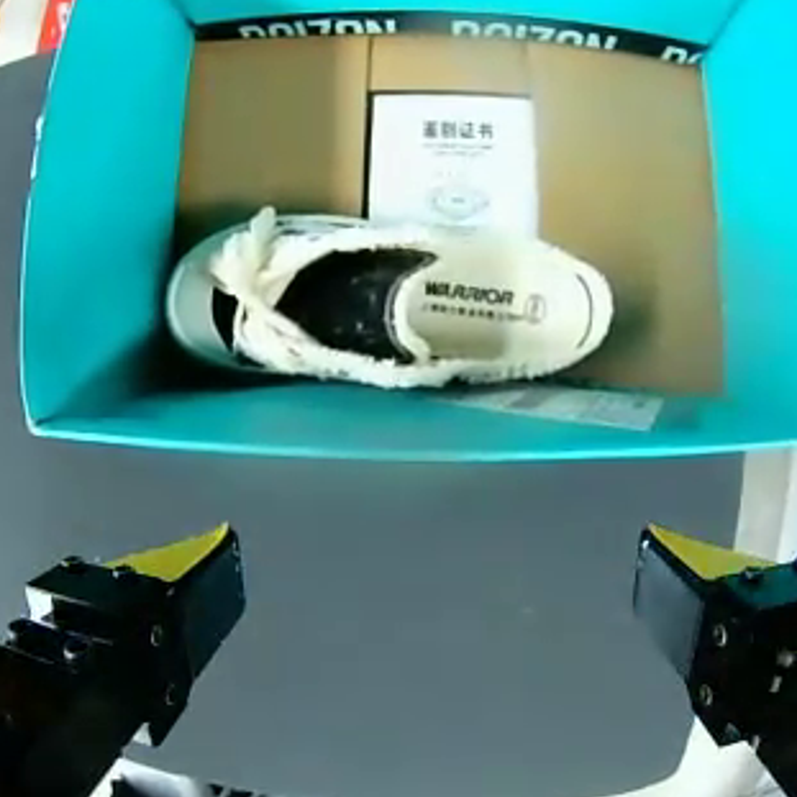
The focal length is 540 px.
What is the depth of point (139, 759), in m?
0.351
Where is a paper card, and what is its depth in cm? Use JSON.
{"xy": [454, 157], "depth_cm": 34.4}
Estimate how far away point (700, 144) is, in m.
0.340
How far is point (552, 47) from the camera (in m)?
0.338
